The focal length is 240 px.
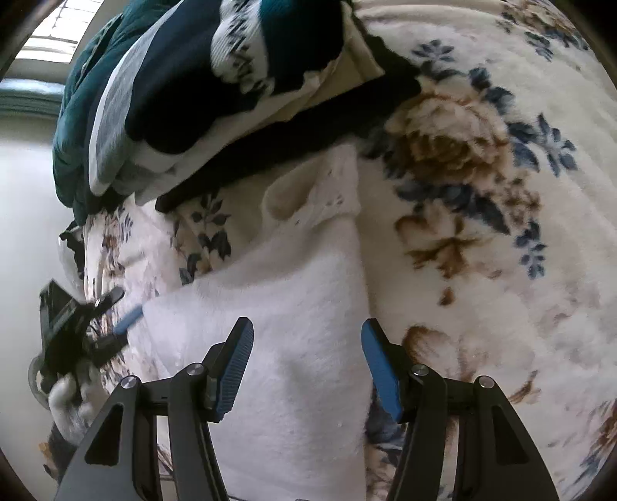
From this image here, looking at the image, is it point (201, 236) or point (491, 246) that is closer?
point (491, 246)

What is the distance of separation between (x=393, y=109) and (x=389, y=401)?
21.0cm

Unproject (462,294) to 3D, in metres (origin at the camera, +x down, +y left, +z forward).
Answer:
(0.023, -0.114, 0.137)

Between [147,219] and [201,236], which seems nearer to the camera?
[201,236]

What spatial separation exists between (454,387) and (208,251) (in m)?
0.26

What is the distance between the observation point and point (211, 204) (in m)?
0.26

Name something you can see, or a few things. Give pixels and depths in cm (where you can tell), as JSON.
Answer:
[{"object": "floral blanket", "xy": [481, 239], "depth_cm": 13.1}, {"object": "small white fleecy garment", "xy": [292, 328]}]

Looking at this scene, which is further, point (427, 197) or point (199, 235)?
point (199, 235)

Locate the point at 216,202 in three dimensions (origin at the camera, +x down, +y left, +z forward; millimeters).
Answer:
(-69, 97, 253)

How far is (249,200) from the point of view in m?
0.23

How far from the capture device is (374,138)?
0.541 feet

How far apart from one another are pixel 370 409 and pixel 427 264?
126mm

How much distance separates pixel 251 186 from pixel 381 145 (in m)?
0.13

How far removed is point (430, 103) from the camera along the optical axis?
140mm

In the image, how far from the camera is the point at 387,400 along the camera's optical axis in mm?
74

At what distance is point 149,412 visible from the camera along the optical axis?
0.06m

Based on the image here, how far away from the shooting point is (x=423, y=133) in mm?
148

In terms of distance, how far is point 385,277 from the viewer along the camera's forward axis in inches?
6.45
